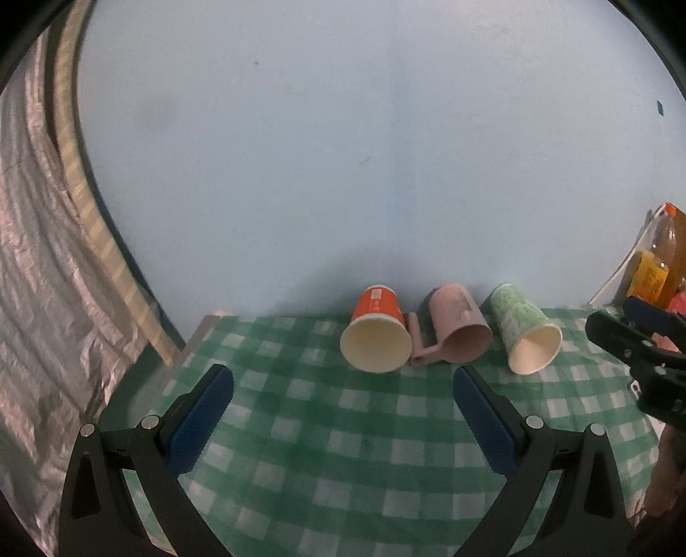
Query: Which of the two, the spot at pixel 214,384 or the spot at pixel 226,468, is further from the camera? Use a full sentence.
Result: Between the spot at pixel 214,384 and the spot at pixel 226,468, the object deeper in the scene is the spot at pixel 226,468.
Query: Is the spot at pixel 497,118 at less than 600 mm from the camera? Return a boolean.
Result: true
Query: How far is the spot at pixel 341,144 from me, looking through this camera? Use a full sentence.
Result: The camera sees the spot at pixel 341,144 at a depth of 284 mm.
Query: What's the distance between the spot at pixel 341,144 and the spot at pixel 553,174? Use a full sentence.
Result: The distance separating the spot at pixel 341,144 and the spot at pixel 553,174 is roughly 302 mm.
Query: Is the spot at pixel 391,235 nearer the camera than the spot at pixel 213,309 is? Return a boolean.
Result: true
Query: Estimate depth: the spot at pixel 553,174. Use a full sentence.
Result: As far as I can tell, the spot at pixel 553,174 is 256 mm from the camera.
